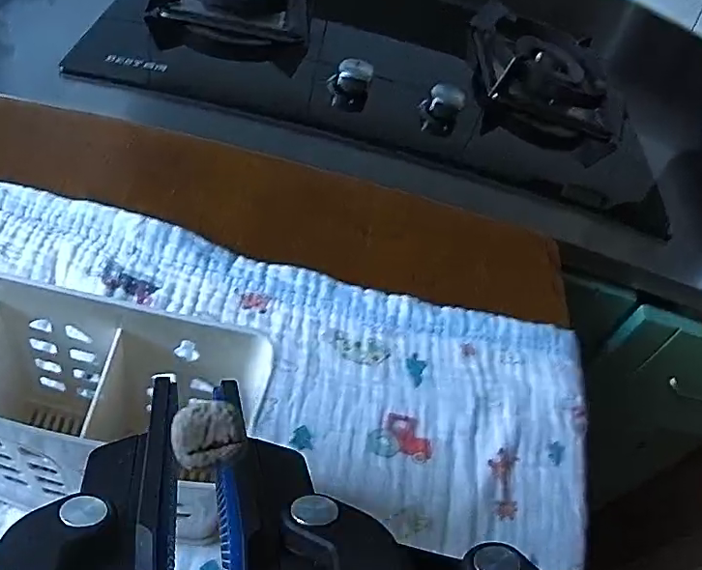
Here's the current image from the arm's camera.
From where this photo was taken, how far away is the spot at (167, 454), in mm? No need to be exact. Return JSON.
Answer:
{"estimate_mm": 93}
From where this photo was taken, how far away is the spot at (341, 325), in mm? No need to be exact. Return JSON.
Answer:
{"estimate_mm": 439}
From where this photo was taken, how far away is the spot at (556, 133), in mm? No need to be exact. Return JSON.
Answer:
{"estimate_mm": 730}
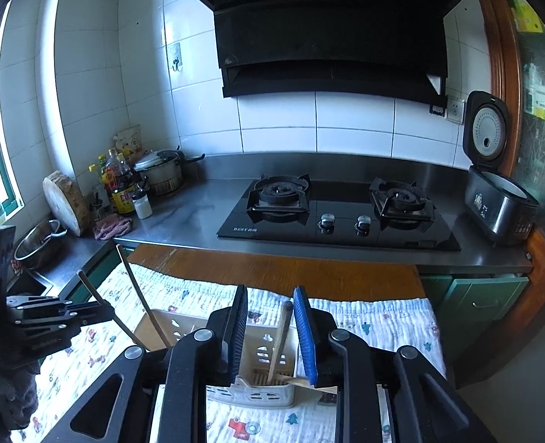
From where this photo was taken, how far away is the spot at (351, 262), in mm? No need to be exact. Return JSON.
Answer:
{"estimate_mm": 521}
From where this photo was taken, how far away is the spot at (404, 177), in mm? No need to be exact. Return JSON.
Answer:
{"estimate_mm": 882}
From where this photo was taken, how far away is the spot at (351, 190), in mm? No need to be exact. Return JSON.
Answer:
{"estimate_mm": 878}
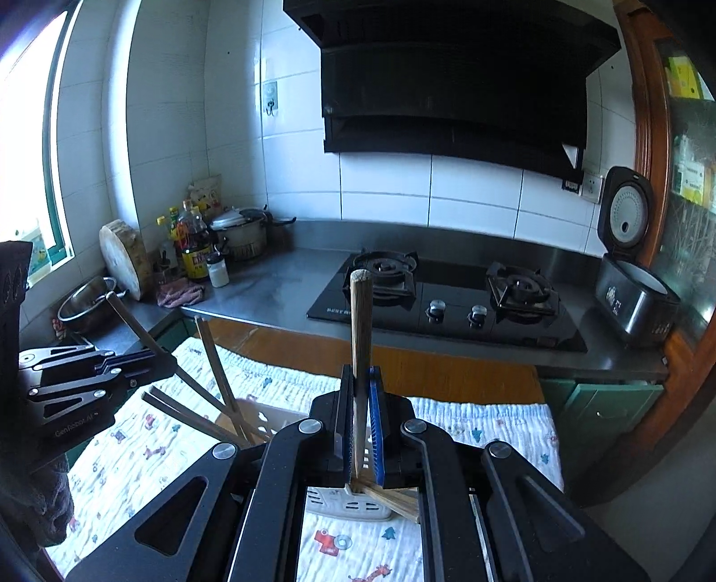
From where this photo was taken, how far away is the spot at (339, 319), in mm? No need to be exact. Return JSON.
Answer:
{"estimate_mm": 672}
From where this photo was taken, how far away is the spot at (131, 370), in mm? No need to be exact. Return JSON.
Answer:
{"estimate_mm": 128}
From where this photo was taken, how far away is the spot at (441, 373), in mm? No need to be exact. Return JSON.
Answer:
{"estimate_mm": 497}
